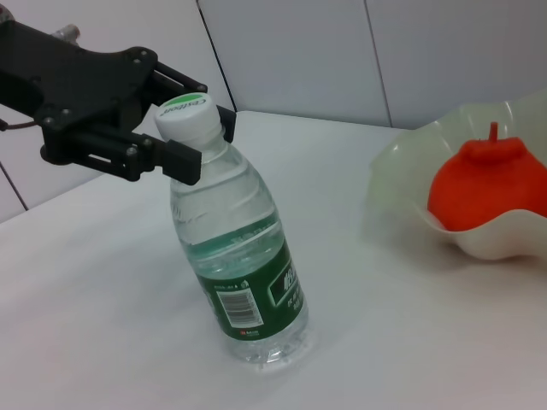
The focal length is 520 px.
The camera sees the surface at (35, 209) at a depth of 0.79 meters.
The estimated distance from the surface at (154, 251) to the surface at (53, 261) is 0.14 meters.
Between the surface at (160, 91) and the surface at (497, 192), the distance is 0.23 meters.
